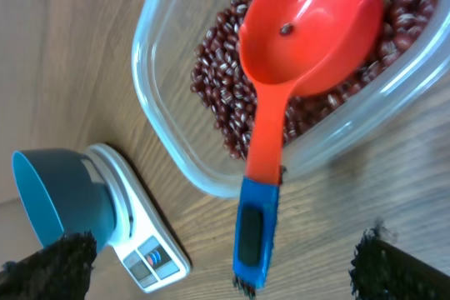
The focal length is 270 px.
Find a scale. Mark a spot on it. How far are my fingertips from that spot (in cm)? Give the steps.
Where the fingertips would meet: at (227, 248), depth ≈ 9.5 cm
Scale: at (152, 258), depth ≈ 35.3 cm
Ahead = object depth − fingertip depth = 35.3 − 9.5 = 25.8 cm
Right of the fingertips ≈ -9.8 cm
Down from the fingertips ≈ 11.0 cm
Straight-line distance = √(ahead² + right² + down²) = √(25.8² + (-9.8)² + 11.0²) = 29.7 cm
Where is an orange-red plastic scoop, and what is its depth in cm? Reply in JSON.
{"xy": [299, 62], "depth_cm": 13.6}
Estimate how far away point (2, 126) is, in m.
0.58
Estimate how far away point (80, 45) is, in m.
0.36
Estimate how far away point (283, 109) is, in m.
0.12
